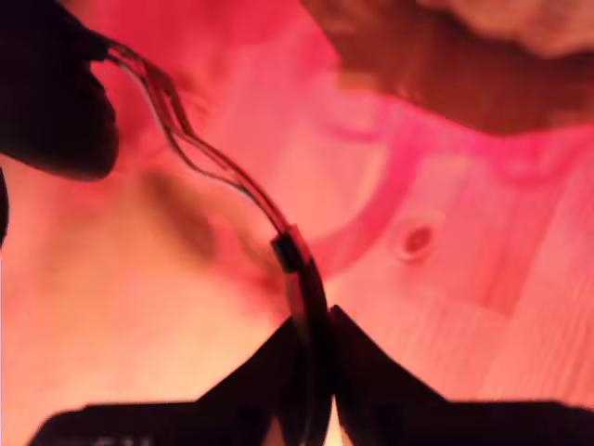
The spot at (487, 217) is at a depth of 21.9 cm.
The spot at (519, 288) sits 21.7 cm from the camera.
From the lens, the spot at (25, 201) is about 28.0 cm away.
